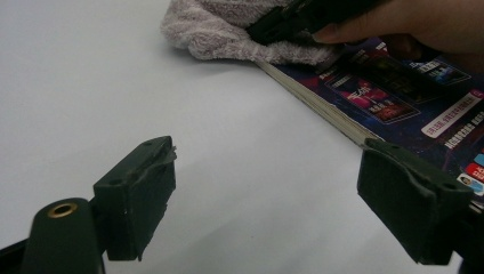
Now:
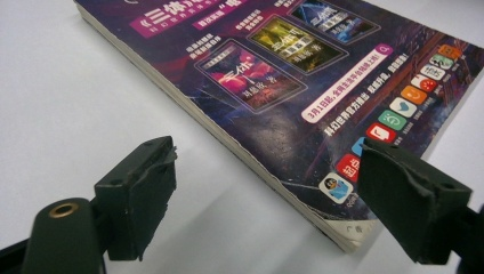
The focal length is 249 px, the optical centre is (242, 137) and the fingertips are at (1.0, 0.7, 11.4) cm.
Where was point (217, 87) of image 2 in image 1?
[347, 101]
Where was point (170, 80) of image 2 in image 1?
[313, 92]
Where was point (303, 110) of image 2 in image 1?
[421, 127]
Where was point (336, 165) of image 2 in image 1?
[465, 169]
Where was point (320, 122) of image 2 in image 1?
[439, 138]
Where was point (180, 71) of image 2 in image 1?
[316, 87]
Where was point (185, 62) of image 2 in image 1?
[317, 81]
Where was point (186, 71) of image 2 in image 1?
[320, 87]
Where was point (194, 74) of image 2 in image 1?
[327, 91]
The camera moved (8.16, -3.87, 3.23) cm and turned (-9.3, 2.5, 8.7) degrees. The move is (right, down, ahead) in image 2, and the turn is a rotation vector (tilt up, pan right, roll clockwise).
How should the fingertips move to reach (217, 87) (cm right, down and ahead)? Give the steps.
Same point in image 1: (347, 101)
Lens distortion: small
Without the rotation = (347, 101) rotated by (9.3, -2.5, -8.7) degrees = (329, 44)
Parallax in x = 329 − 217 = 112 px
Pixels from centre = 329 − 242 = 87 px
Depth = (focal length × move right − pixels from centre × move ahead) / parallax = (249 × 8.16 − 87 × 3.23) / 112 = (2031.84 − 281.01) / 112 = 1750.83 / 112 = 15.6 cm
Right of the camera = (x − centre x) × depth / focal length = (217 − 242) × 15.6 / 249 = -1.6 cm
Down from the camera = (y − centre y) × depth / focal length = (87 − 137) × 15.6 / 249 = -3.1 cm
Offset = (right, down, depth) − fingertips = (-1.6, -3.1, 15.6) − (1.0, 0.7, 11.4) = (-2.6, -3.8, 4.2) cm
Between the fingers? no
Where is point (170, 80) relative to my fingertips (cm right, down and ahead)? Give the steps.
Same point in image 1: (313, 92)
Lens distortion: small
Without the rotation = (313, 92) rotated by (9.3, -2.5, -8.7) degrees = (293, 40)
Parallax in x = 293 − 170 = 123 px
Pixels from centre = 293 − 242 = 51 px
Depth = (focal length × move right − pixels from centre × move ahead) / parallax = (249 × 8.16 − 51 × 3.23) / 123 = (2031.84 − 164.73) / 123 = 1867.11 / 123 = 15.2 cm
Right of the camera = (x − centre x) × depth / focal length = (170 − 242) × 15.2 / 249 = -4.4 cm
Down from the camera = (y − centre y) × depth / focal length = (80 − 137) × 15.2 / 249 = -3.5 cm
Offset = (right, down, depth) − fingertips = (-4.4, -3.5, 15.2) − (1.0, 0.7, 11.4) = (-5.4, -4.2, 3.8) cm
Between the fingers? no
